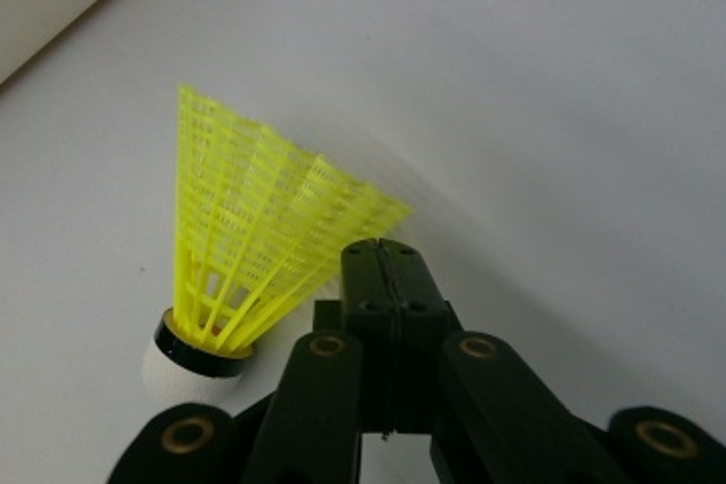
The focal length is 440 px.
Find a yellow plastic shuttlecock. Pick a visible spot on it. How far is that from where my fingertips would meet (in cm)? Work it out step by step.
Where the fingertips would meet: at (366, 267), depth: about 11.2 cm
Yellow plastic shuttlecock: at (271, 208), depth: about 10.7 cm
Forward = object depth - fingertip depth = 10.7 - 11.2 = -0.5 cm
Right of the fingertips: about -2.4 cm
Down from the fingertips: about -1.5 cm
Total distance = sqrt(forward^2 + right^2 + down^2) = sqrt((-0.5)^2 + (-2.4)^2 + (-1.5)^2) = 2.9 cm
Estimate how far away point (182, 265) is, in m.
0.108
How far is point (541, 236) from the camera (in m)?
0.122
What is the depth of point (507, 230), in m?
0.125
